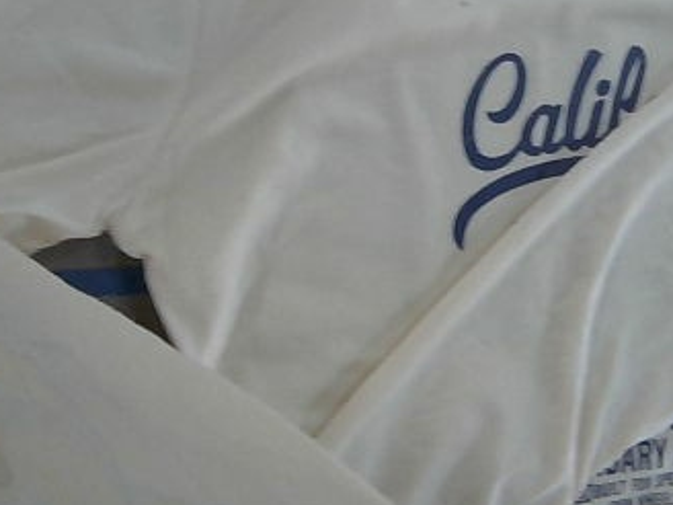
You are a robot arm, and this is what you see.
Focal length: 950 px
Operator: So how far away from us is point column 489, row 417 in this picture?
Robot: 0.375 m
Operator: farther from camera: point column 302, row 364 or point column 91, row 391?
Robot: Point column 302, row 364
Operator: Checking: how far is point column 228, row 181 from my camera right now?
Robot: 0.345 m
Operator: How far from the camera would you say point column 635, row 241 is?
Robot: 0.397 m
